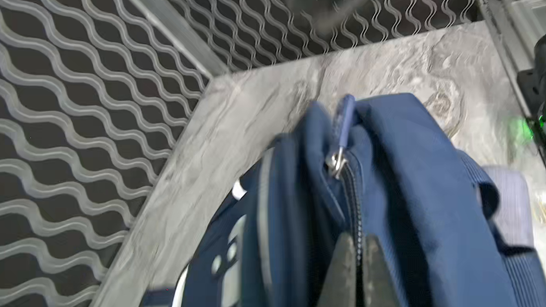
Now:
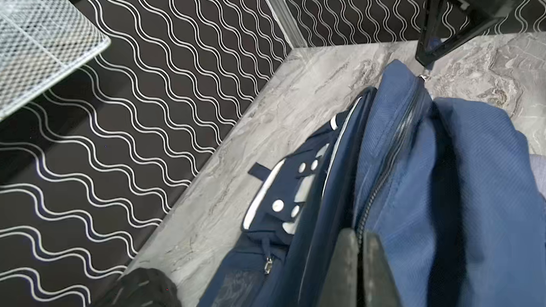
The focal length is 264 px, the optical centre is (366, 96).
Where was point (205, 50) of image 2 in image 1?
[83, 111]
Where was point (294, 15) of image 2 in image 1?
[204, 39]
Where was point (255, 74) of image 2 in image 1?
[166, 122]
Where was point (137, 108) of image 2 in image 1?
out of view
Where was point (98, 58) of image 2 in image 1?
out of view
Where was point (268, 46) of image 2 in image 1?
[177, 84]
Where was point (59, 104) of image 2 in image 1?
out of view
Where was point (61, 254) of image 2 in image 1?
out of view
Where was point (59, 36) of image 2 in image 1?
out of view
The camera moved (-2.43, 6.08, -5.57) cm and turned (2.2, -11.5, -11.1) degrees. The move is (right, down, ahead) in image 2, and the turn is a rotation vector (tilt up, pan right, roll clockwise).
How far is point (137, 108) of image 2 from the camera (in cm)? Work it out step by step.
In image 1: out of view, so can't triangulate
Estimated depth ≈ 49.6 cm
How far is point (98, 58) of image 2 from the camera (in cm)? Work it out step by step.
In image 1: out of view, so can't triangulate
Estimated depth ≈ 44.7 cm
